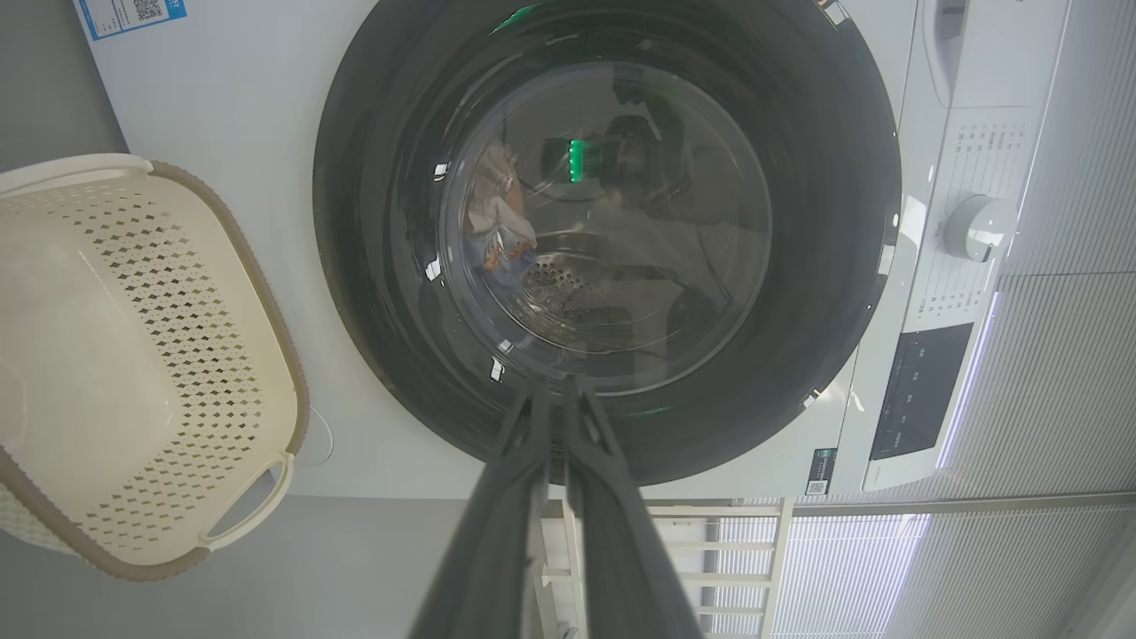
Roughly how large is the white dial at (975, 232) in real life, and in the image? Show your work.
True size: about 6.4 cm
Edges: (967, 259), (988, 195)
Apparent size = sqrt((988 - 967)^2 + (259 - 195)^2) = 67 px
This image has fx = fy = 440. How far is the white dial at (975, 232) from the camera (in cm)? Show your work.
Depth = focal length * true size / apparent size = 440 * 6.4 / 67 = 42.0 cm
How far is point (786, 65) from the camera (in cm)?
32.1
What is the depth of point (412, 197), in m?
0.408
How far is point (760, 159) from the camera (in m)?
0.382
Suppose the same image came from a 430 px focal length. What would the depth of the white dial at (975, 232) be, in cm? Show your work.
Depth = focal length * true size / apparent size = 430 * 6.4 / 67 = 41.1 cm
